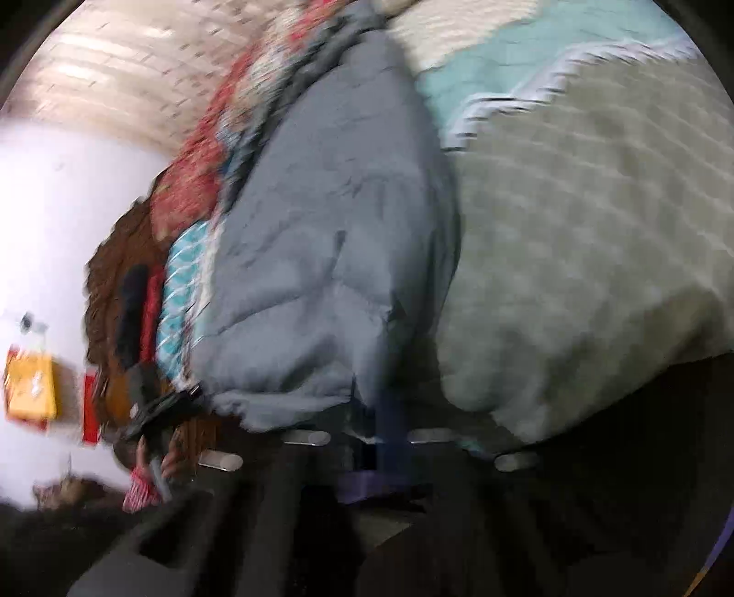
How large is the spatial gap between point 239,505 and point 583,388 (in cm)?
9.9

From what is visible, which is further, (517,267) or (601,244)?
(517,267)

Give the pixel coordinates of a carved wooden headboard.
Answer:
(119, 275)

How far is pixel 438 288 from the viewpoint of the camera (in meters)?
0.11

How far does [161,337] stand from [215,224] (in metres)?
0.50

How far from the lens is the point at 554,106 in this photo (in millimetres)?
68

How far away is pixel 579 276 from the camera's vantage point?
0.07 m

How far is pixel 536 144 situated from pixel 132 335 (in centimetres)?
129.4

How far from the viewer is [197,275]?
1.01m

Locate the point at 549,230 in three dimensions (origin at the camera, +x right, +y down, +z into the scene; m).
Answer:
(0.058, -0.027, 0.074)

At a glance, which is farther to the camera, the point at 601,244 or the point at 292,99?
the point at 292,99

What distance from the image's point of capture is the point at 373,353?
9.7cm

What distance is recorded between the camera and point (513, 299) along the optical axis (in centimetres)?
8.3

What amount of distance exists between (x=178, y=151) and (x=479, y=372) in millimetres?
2034

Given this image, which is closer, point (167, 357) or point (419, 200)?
point (419, 200)

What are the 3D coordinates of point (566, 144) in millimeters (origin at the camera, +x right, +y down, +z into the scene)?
(69, -59, 67)

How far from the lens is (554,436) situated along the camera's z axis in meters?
0.07

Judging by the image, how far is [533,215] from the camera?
0.08m
